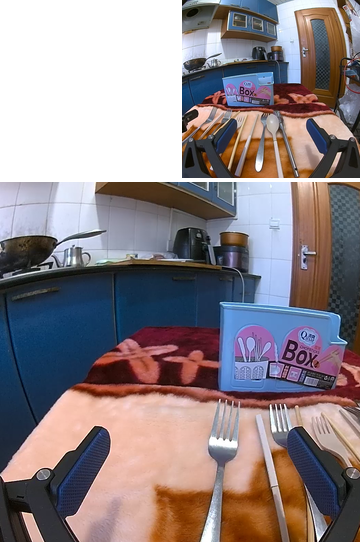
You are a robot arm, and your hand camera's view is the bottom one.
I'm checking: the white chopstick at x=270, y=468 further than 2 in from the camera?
Yep.
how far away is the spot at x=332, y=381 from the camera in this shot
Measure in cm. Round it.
Somewhere near 26 cm.
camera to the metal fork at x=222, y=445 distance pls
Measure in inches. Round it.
Somewhere near 7 in.
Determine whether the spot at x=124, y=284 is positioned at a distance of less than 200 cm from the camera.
Yep.
